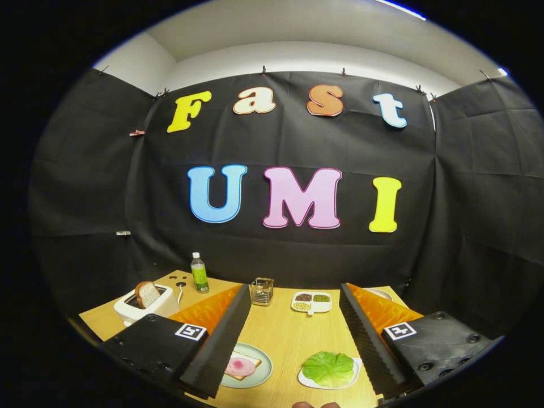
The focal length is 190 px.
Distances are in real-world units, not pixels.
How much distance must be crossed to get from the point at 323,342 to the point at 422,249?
32.66 inches

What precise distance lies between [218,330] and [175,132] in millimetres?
1240

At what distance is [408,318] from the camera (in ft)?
0.206

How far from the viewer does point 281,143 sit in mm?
880

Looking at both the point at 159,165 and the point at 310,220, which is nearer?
the point at 310,220

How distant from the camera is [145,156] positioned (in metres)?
1.017

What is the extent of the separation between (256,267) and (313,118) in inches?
36.18

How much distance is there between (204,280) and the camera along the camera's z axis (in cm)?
71.3

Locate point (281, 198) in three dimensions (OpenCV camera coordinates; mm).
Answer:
(45, -32, 857)

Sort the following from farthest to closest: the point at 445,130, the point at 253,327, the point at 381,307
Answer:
the point at 445,130, the point at 253,327, the point at 381,307

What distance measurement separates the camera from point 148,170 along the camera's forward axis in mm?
1003

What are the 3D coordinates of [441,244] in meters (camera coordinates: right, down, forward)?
(0.918, 0.251, 0.682)

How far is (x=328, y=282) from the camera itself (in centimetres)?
80.8

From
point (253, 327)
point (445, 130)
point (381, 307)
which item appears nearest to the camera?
point (381, 307)

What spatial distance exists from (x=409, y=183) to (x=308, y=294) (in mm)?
821

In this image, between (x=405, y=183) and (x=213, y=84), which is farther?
(x=213, y=84)

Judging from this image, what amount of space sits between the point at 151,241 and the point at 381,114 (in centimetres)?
163.8

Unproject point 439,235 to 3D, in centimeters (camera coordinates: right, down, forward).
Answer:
(91.1, 19.2, 70.1)

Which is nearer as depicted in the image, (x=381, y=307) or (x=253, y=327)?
(x=381, y=307)

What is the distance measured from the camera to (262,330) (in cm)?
46.5

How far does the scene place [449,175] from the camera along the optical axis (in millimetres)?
701

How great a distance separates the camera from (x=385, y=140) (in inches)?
32.13

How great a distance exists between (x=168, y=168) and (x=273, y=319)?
1.037 metres
